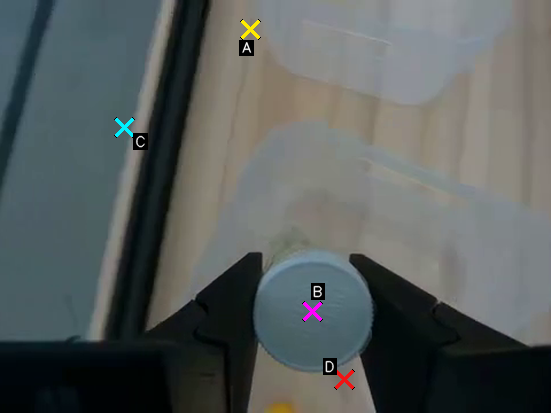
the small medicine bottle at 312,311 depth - 8.0 cm
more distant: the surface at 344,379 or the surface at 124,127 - the surface at 124,127
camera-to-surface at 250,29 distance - 27.0 cm
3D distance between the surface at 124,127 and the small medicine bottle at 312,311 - 94.3 cm
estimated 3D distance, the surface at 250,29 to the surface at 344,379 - 24.3 cm
